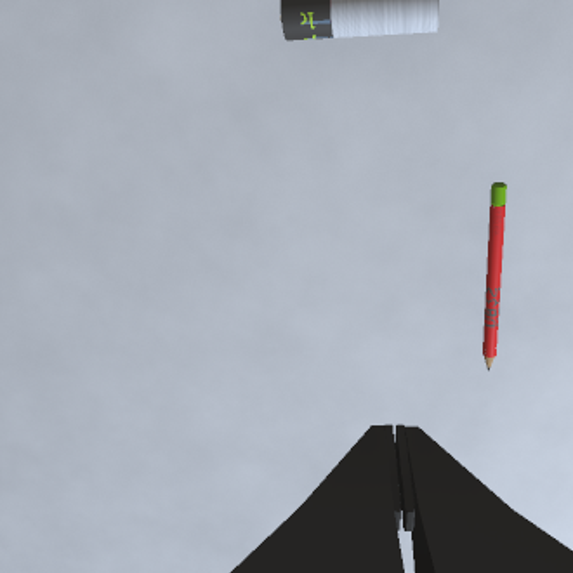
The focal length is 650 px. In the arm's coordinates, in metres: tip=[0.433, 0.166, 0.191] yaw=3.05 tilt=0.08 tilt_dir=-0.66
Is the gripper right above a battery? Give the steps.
Battery: pixel (356, 18)
Spot straight below the gripper: (394, 197)
Offset right in the image ~ -0.021 m
Offset up in the image ~ 0.085 m
Image right, in the arm's axes = (cos(yaw), sin(yaw)) = (cos(3.05), sin(3.05)) = (-0.996, 0.091)
Image up, in the arm's axes = (-sin(yaw), cos(yaw)) = (-0.091, -0.996)
Move = offset right * image right + offset up * image up = -0.021 * (-0.996, 0.091) + 0.085 * (-0.091, -0.996) = (0.013, -0.087) m
Target = tip + move = (0.433, 0.166) + (0.013, -0.087) = (0.446, 0.079) m
Distance to move = sqrt(0.013**2 + (-0.087)**2) = 0.088 m
Lined up (within 0.02 m)? 0.088 >= 0.02, so no
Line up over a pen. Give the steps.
Pen: pixel (493, 270)
Spot straight below the gripper: (394, 197)
Offset right in the image ~ 0.055 m
Offset up in the image ~ -0.037 m
Image right, in the arm's axes = (cos(yaw), sin(yaw)) = (cos(3.05), sin(3.05)) = (-0.996, 0.091)
Image up, in the arm's axes = (-sin(yaw), cos(yaw)) = (-0.091, -0.996)
Move = offset right * image right + offset up * image up = 0.055 * (-0.996, 0.091) + (-0.037) * (-0.091, -0.996) = (-0.051, 0.042) m
Target = tip + move = (0.433, 0.166) + (-0.051, 0.042) = (0.382, 0.208) m
Distance to move = sqrt((-0.051)**2 + 0.042**2) = 0.066 m
Lined up already (within 0.02 m)? 0.066 >= 0.02, so no
